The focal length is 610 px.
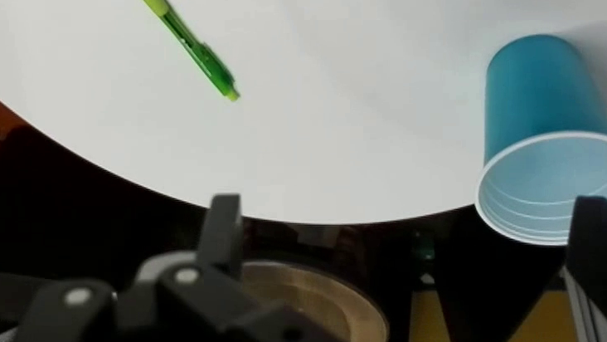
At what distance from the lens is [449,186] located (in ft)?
1.699

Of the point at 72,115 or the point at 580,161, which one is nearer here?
the point at 580,161

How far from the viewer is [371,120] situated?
475mm

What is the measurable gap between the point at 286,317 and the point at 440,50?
355mm

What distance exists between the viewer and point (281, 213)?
571 mm

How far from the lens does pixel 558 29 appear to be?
0.399 meters

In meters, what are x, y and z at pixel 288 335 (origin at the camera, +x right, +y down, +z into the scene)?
(-0.002, 0.024, 0.092)

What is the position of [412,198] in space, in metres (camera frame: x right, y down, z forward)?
(0.095, 0.024, 0.536)

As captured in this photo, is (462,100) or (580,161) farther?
(462,100)

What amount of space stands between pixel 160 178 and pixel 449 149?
259 mm

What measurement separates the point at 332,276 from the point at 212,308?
0.844m

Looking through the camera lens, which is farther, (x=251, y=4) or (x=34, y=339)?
(x=251, y=4)

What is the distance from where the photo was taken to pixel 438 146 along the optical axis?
1.593ft

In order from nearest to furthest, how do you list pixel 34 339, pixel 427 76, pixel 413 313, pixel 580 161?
pixel 34 339, pixel 580 161, pixel 427 76, pixel 413 313

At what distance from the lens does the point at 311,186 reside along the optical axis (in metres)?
0.539

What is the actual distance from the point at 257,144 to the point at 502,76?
0.208 m

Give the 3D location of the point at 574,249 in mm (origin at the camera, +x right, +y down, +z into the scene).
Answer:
(70, 20, 159)

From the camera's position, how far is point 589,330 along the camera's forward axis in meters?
1.226

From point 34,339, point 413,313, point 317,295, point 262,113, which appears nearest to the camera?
point 34,339

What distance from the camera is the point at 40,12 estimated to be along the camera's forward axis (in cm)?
44.0

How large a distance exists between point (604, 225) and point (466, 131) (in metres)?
0.334

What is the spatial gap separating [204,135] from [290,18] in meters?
0.141

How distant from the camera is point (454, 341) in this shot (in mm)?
1333
